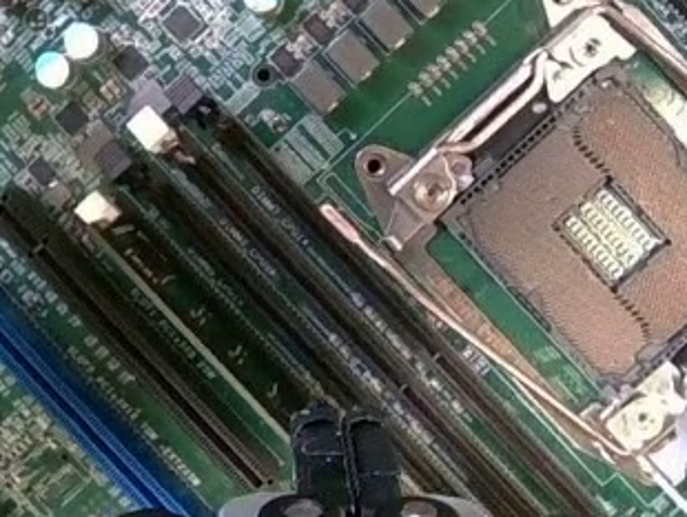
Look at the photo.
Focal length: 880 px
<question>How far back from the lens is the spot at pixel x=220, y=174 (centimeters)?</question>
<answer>19.2 centimeters.</answer>
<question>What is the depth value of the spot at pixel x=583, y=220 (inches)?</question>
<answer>7.9 inches.</answer>
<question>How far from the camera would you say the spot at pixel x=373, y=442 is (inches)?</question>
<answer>5.8 inches.</answer>
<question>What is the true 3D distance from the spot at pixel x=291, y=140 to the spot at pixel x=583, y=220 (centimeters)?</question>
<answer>6.8 centimeters.</answer>
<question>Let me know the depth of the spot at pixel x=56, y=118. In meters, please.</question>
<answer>0.195 meters.</answer>
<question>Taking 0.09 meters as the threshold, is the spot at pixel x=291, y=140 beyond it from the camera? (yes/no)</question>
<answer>Yes.</answer>
